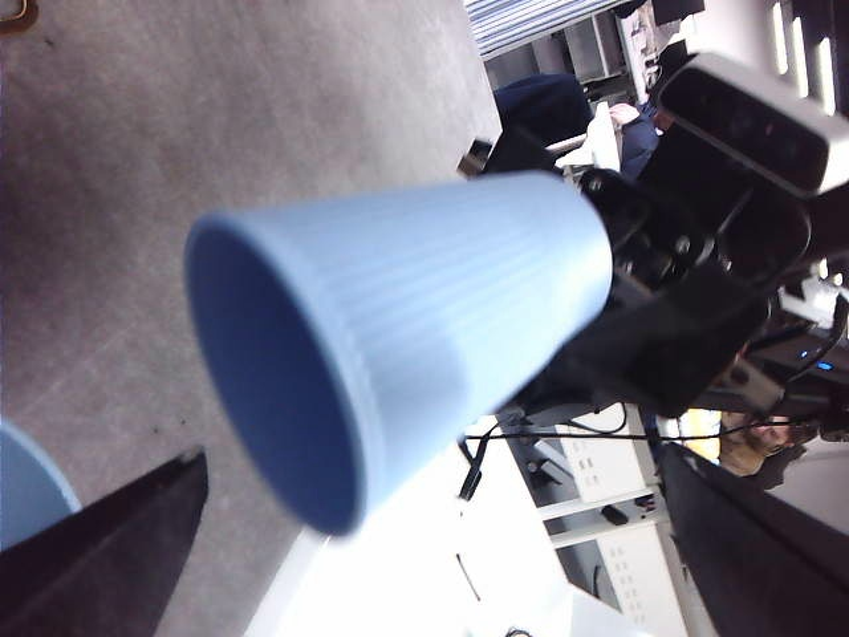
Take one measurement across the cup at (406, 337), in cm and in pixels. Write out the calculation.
Physical size ≈ 5.6 cm
Edge pixels: (387, 191), (424, 465)
Size in pixels = √((424 − 387)² + (465 − 191)²) = 276 px
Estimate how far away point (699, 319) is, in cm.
17.1
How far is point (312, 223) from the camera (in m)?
0.105
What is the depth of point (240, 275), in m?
0.104
